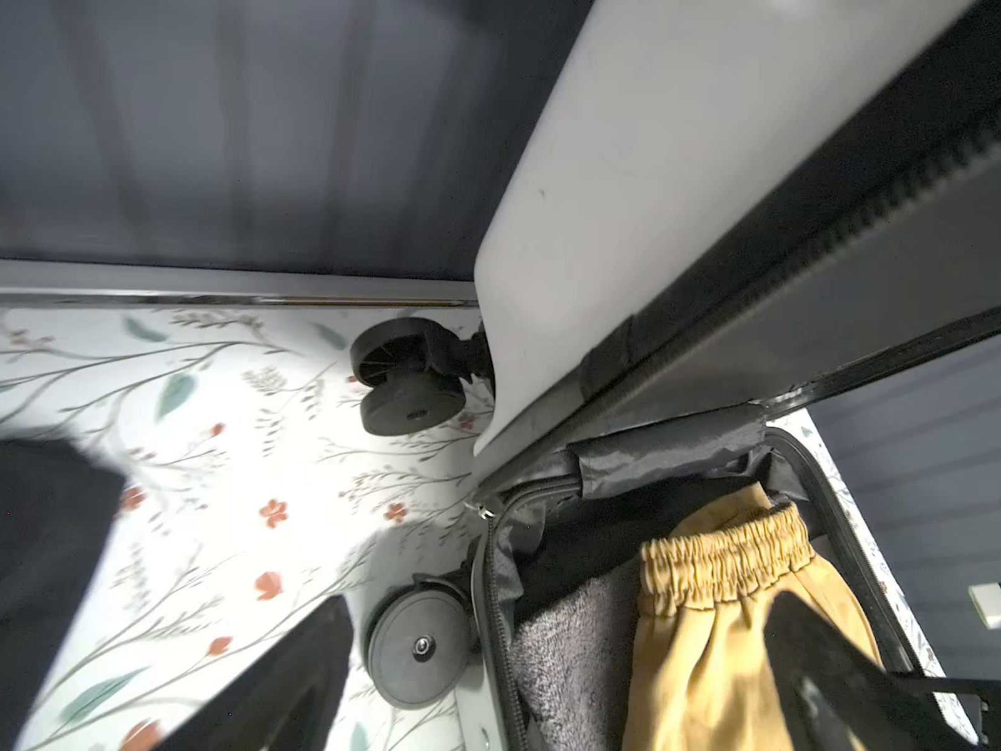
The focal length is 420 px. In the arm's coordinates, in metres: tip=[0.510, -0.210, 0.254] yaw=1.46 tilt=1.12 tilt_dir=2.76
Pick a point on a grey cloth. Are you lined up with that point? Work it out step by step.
Grey cloth: at (572, 648)
Where the gripper would land if it went straight down: (382, 653)
Offset right in the picture ≈ 0.084 m
Offset up in the picture ≈ 0.001 m
Picture right, in the arm's axes = (cos(yaw), sin(yaw)) = (cos(1.46), sin(1.46)) = (0.111, 0.994)
Picture up, in the arm's axes = (-sin(yaw), cos(yaw)) = (-0.994, 0.111)
Move = offset right × picture right + offset up × picture up = 0.084 × (0.111, 0.994) + 0.001 × (-0.994, 0.111) = (0.008, 0.084) m
Target = tip + move = (0.510, -0.210) + (0.008, 0.084) = (0.518, -0.126) m
Length of the move = √(0.008² + 0.084²) = 0.084 m
Lined up (within 0.02 m)? 0.084 ≥ 0.02, so no
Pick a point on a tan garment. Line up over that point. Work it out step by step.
Tan garment: at (739, 554)
Where the gripper would land if it went straight down: (382, 653)
Offset right in the picture ≈ 0.157 m
Offset up in the picture ≈ 0.042 m
Picture right, in the arm's axes = (cos(yaw), sin(yaw)) = (cos(1.46), sin(1.46)) = (0.111, 0.994)
Picture up, in the arm's axes = (-sin(yaw), cos(yaw)) = (-0.994, 0.111)
Move = offset right × picture right + offset up × picture up = 0.157 × (0.111, 0.994) + 0.042 × (-0.994, 0.111) = (-0.024, 0.161) m
Target = tip + move = (0.510, -0.210) + (-0.024, 0.161) = (0.486, -0.049) m
Length of the move = √((-0.024)² + 0.161²) = 0.163 m
Lined up before moving (within 0.02 m)? 0.163 ≥ 0.02, so no
